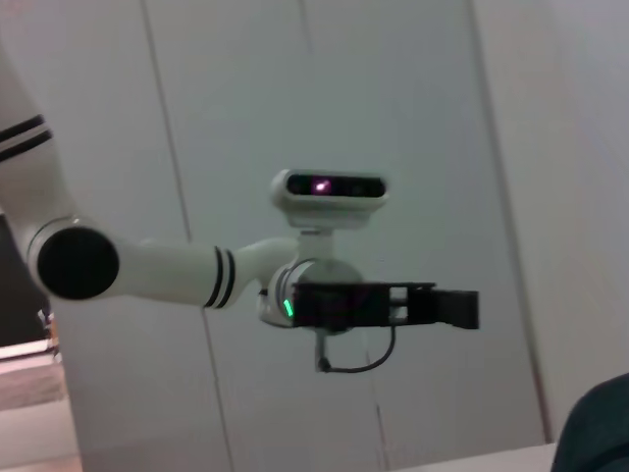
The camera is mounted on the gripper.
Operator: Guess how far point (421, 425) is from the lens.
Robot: 130.8 cm.
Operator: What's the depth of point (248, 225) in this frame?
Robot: 138.6 cm.
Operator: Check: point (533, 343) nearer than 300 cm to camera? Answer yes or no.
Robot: Yes.
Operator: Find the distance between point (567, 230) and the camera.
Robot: 102.0 cm.
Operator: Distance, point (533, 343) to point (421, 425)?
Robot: 29.0 cm.
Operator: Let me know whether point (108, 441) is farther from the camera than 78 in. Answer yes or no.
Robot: No.
